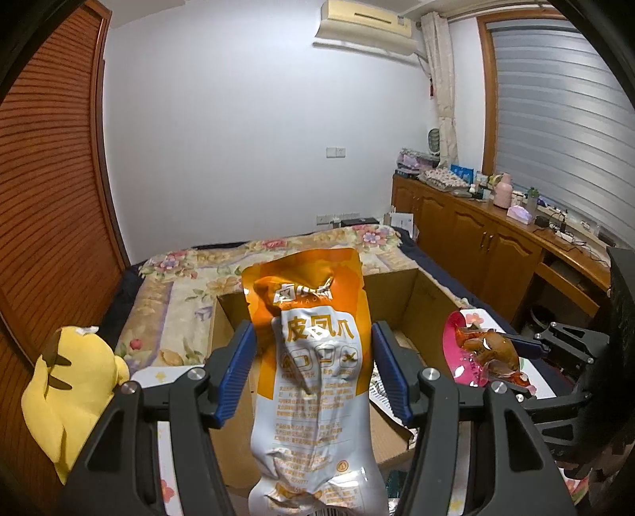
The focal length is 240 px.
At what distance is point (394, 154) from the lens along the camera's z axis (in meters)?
2.02

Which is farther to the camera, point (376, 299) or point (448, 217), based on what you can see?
point (448, 217)

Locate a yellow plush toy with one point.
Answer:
(68,389)

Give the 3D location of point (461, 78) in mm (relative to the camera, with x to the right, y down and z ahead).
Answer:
(1237, -1566, 1324)

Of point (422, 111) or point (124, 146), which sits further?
point (422, 111)

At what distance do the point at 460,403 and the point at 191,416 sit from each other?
0.272ft

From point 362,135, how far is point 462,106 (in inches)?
37.83

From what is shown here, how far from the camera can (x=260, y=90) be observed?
1471 millimetres

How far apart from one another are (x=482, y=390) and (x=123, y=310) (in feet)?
3.26

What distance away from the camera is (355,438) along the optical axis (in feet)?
0.28

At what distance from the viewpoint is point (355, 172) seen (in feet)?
6.65

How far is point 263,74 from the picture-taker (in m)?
1.41

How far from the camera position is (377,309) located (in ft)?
1.22

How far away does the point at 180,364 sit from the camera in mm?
572

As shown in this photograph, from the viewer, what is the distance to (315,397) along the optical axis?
93 mm

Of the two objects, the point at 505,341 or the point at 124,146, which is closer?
the point at 505,341

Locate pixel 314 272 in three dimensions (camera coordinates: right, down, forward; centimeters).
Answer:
(0.0, 0.4, 11.7)

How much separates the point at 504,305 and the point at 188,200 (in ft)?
7.85
